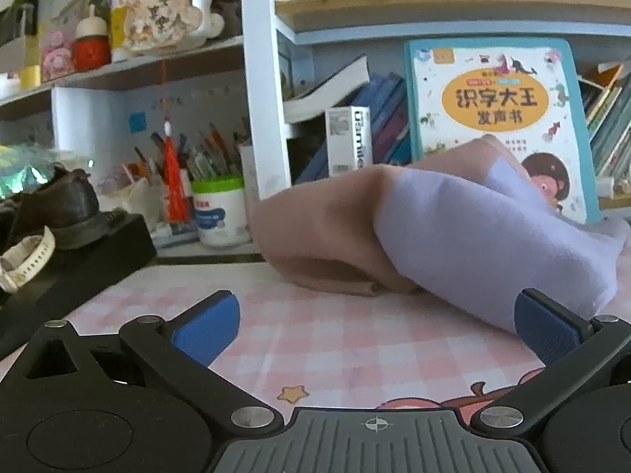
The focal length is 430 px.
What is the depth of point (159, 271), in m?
0.504
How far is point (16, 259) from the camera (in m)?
0.359
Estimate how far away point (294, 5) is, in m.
0.502
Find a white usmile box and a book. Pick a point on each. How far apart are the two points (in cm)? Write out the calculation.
White usmile box: at (350, 150), depth ≈ 53.4 cm
Book: at (467, 84), depth ≈ 53.9 cm
Difference across the image ≈ 17.7 cm
Depth difference = 53.9 − 53.4 = 0.5 cm
Total distance = √(difference across the image² + depth difference²) = √(17.7² + 0.5²) = 17.7 cm
